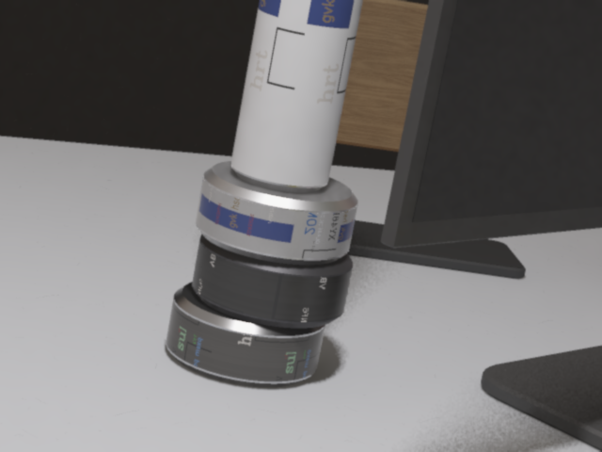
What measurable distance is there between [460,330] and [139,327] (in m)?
0.219

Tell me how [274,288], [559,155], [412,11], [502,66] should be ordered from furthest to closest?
[412,11] > [274,288] > [559,155] > [502,66]

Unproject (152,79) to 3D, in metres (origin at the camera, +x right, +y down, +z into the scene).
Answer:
(-0.357, -0.352, 4.077)

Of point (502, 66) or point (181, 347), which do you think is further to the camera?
point (181, 347)

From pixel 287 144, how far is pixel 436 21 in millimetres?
179

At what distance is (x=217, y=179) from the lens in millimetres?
896

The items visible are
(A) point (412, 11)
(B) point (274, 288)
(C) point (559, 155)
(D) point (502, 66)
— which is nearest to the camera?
(D) point (502, 66)

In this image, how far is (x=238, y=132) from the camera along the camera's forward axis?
2.949 ft

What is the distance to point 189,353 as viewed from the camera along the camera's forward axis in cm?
90.6

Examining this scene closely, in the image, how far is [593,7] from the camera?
0.792 metres

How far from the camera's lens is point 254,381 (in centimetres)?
90.0

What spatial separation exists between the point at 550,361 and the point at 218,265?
0.231 m

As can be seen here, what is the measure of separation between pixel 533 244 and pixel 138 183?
12.21 inches

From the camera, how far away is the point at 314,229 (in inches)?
34.79

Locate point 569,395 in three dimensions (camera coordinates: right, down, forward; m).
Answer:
(0.152, 0.095, 0.955)

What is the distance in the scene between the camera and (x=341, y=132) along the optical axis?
2.471 meters

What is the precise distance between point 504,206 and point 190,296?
0.208m

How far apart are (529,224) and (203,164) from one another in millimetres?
598

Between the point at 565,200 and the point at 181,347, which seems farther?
the point at 181,347

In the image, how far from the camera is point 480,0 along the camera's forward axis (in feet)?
2.405

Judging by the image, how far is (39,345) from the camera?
35.72 inches

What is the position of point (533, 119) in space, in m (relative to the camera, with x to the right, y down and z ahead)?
(0.108, -0.050, 0.787)
